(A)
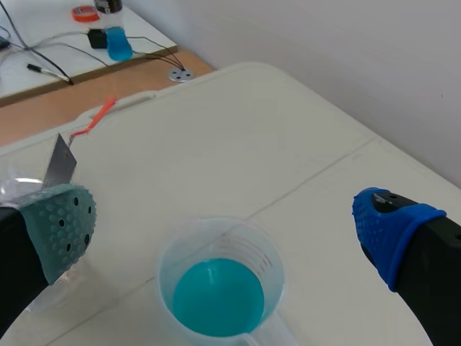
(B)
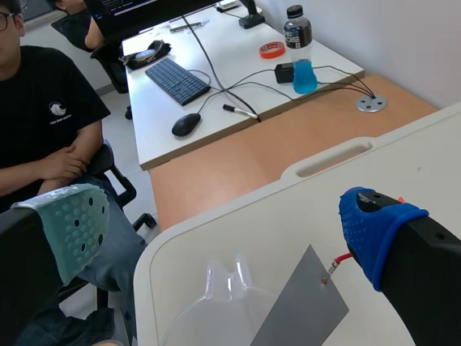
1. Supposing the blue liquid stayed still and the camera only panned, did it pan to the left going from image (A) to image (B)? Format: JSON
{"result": "yes"}
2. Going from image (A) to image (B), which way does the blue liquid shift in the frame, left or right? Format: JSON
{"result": "right"}
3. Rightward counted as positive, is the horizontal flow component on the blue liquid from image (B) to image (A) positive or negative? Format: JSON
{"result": "negative"}
